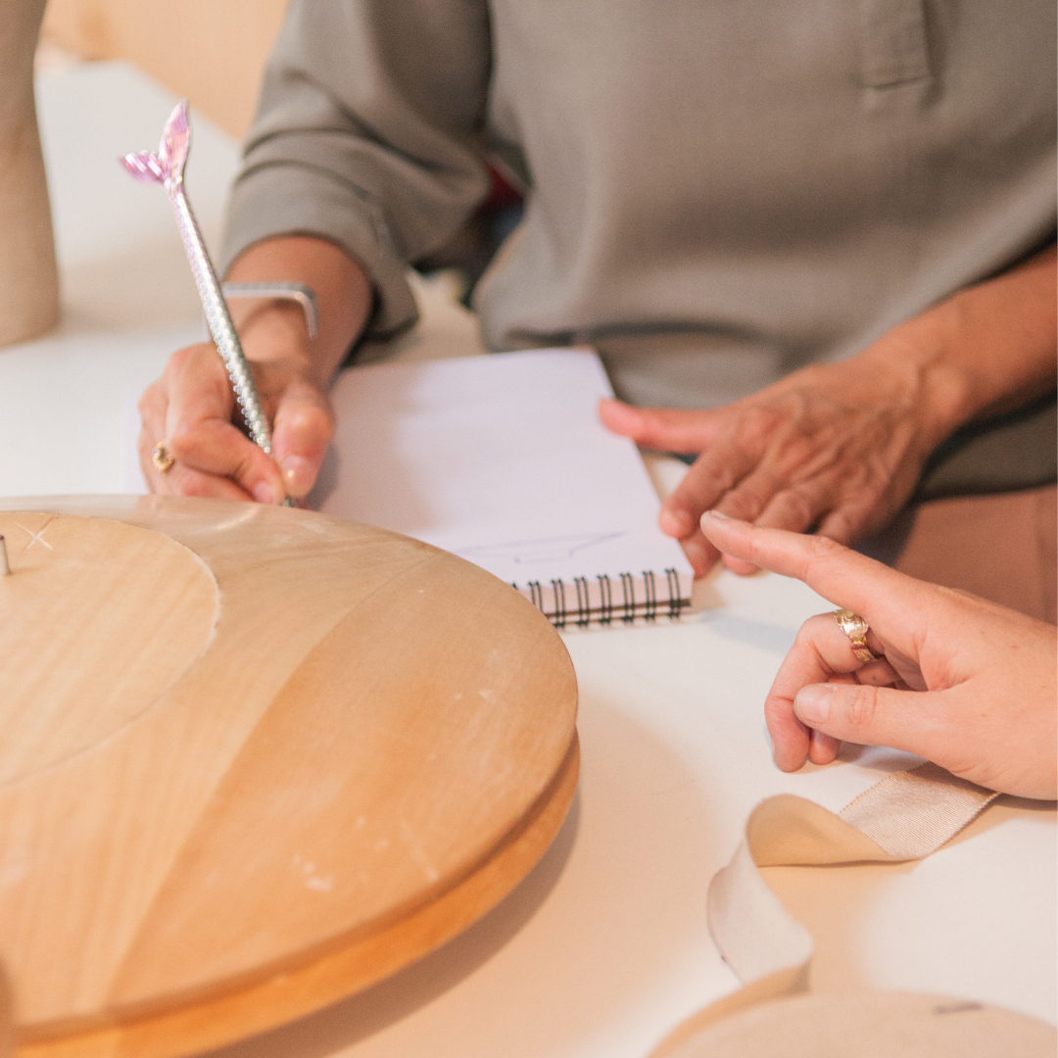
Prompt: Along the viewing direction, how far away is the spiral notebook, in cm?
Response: approximately 70.2 centimetres

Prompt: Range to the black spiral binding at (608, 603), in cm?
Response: approximately 62.3 centimetres

